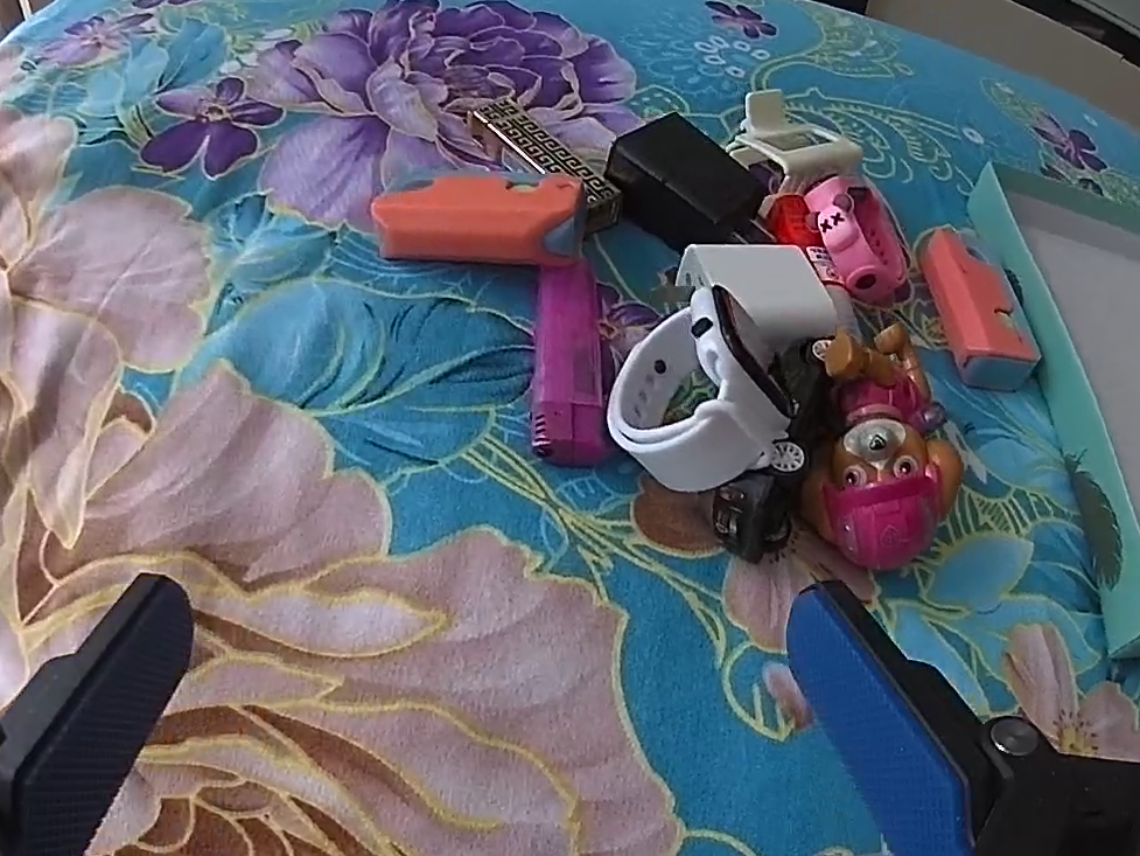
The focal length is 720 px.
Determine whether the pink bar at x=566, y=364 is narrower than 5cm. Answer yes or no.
Yes

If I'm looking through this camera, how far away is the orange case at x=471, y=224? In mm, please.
Looks like 229mm.

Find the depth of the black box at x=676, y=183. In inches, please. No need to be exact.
Roughly 10in.

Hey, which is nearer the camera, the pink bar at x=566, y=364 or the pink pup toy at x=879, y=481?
The pink pup toy is in front.

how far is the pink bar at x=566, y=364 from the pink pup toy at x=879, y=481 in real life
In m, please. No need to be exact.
Close to 0.09m.

